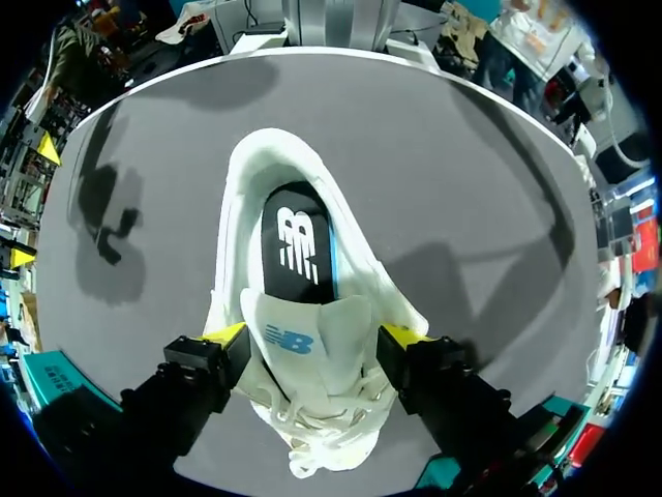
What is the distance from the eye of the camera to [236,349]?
0.08 metres

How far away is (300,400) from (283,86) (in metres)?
0.34

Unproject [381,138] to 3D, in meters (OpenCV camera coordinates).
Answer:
(0.068, -0.129, 0.229)

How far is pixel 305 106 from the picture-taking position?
23.5cm

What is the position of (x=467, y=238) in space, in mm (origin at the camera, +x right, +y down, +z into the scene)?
(165, -10, 214)

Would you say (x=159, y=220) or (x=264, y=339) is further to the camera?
(x=159, y=220)

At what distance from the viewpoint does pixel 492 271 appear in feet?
0.68

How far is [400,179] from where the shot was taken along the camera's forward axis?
221mm

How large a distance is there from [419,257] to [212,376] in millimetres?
205

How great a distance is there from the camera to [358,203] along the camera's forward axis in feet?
0.71

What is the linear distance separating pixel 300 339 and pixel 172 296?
178mm

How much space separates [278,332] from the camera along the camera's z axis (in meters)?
0.11

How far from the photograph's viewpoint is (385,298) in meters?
0.11

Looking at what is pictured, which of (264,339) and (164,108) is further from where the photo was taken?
(164,108)

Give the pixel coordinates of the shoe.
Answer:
(260, 176)

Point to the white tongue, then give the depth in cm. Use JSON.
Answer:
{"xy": [295, 335], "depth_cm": 10.7}

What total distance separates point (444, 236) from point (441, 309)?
0.256ft

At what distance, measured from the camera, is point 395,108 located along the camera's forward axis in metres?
0.24

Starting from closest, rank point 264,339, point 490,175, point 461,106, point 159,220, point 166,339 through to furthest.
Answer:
point 264,339 → point 166,339 → point 159,220 → point 490,175 → point 461,106

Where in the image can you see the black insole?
[298, 243]
